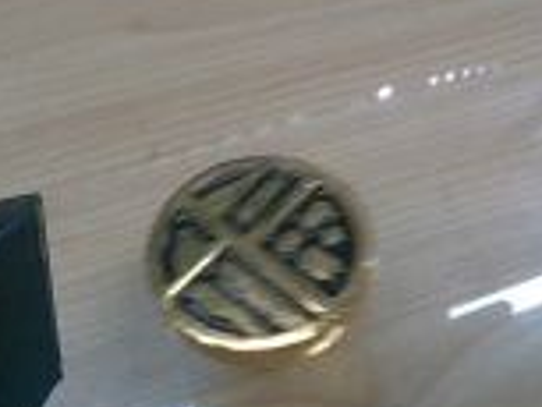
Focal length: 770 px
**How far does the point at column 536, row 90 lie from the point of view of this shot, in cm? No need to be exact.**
17

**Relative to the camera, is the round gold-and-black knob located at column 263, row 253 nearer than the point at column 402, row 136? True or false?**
True

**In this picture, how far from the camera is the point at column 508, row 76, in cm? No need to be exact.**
17

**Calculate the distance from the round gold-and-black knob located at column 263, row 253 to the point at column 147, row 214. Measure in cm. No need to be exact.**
5

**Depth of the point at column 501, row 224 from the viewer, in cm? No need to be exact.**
15

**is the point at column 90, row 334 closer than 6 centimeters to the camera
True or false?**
False

